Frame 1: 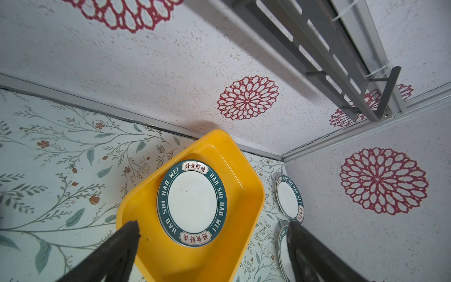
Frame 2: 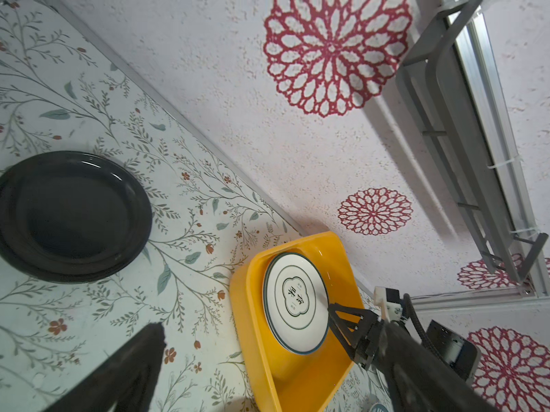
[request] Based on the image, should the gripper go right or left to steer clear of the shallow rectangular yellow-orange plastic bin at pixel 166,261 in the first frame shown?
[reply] Right.
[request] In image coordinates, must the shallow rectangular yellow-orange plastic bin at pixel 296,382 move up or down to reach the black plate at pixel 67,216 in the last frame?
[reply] Up.
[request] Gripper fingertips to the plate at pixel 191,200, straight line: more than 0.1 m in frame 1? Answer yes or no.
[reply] Yes.
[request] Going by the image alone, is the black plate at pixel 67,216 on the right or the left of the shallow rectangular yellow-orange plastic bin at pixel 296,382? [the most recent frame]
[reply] Left.
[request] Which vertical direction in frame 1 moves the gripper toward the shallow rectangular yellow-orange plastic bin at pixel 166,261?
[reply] Down.
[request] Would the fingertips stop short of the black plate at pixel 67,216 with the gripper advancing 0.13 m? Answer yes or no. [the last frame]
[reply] Yes.
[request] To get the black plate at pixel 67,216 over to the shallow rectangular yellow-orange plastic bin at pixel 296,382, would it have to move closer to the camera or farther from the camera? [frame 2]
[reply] Farther.
